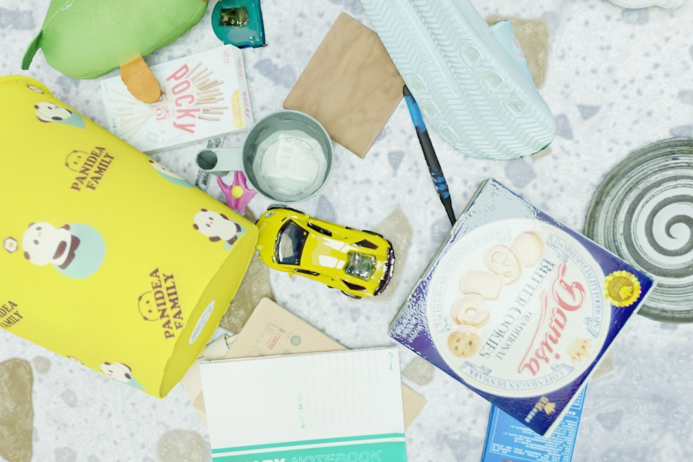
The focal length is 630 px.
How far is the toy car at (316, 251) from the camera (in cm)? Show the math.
Edge pixels: (255, 223), (394, 265)
Actual size ≈ 15.0 cm
Apparent size = √((394 − 255)² + (265 − 223)²) = 145 px
Distance from the camera = focal length × actual size ÷ apparent size = 630 × 15.0 ÷ 145 = 65.2 cm
